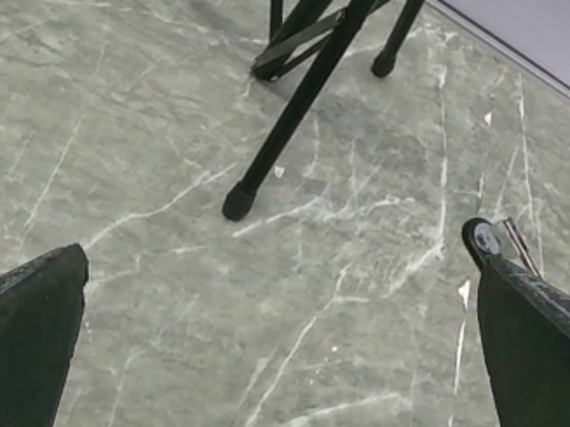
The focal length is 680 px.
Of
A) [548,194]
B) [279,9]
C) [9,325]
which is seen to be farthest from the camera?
[548,194]

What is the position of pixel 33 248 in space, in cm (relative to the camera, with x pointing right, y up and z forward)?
(-14.6, -2.0, 40.2)

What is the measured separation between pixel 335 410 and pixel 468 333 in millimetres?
137

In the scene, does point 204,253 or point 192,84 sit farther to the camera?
point 192,84

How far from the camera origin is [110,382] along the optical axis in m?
0.39

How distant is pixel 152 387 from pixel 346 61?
1.080 ft

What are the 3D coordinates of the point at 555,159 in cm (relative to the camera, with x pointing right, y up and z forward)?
(27.0, 5.4, 67.0)

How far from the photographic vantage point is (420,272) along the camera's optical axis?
52.6 cm

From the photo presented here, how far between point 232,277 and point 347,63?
24.1 cm

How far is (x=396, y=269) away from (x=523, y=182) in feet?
0.64

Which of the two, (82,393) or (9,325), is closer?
(9,325)

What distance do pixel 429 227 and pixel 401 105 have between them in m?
0.12

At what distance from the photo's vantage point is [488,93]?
66.7 centimetres

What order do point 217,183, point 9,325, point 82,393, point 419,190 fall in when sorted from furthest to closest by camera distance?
point 419,190
point 217,183
point 82,393
point 9,325

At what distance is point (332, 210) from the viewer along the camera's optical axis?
0.51 metres

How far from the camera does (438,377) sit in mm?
491

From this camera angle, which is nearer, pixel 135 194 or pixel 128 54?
pixel 135 194

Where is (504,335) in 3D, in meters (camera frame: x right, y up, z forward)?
(0.042, -0.023, 0.129)

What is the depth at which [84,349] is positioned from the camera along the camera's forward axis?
39.1cm

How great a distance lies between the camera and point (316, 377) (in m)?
0.45

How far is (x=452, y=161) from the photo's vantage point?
59.9 centimetres

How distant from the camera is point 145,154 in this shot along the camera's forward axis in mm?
462

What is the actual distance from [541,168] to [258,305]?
1.148 ft
